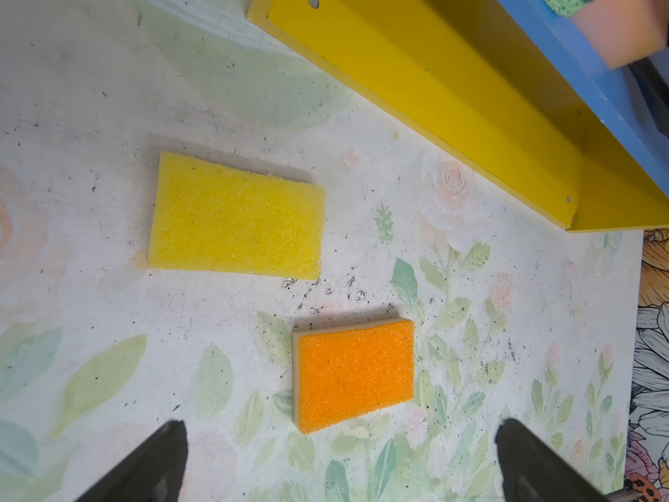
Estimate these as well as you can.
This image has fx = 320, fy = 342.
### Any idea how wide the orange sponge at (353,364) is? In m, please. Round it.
0.07 metres.

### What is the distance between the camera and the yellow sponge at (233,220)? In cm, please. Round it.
22 centimetres.

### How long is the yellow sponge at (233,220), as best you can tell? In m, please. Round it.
0.11 metres.

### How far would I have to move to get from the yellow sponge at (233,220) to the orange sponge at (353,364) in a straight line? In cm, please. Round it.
14 centimetres.

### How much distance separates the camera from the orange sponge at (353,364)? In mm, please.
267 millimetres.

